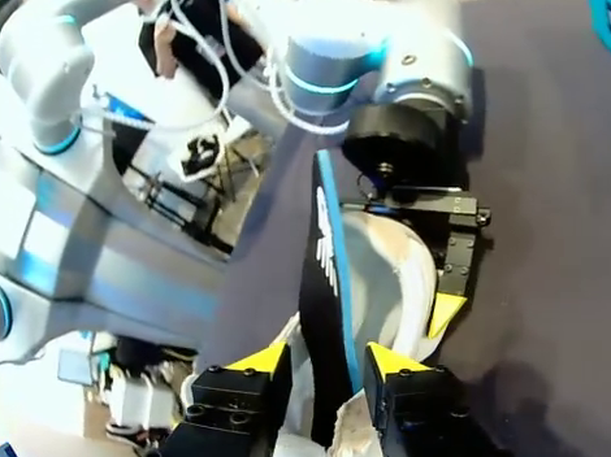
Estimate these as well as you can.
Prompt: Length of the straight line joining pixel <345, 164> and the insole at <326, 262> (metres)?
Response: Straight line: 0.250 metres.

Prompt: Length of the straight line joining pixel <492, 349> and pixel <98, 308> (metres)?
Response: Straight line: 0.783 metres.

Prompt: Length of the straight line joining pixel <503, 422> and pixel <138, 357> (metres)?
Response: Straight line: 2.385 metres.

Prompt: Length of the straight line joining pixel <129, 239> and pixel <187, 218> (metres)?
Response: Straight line: 2.238 metres.

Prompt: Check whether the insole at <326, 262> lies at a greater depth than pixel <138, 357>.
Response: no

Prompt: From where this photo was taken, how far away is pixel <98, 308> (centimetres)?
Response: Maybe 53.2 centimetres.

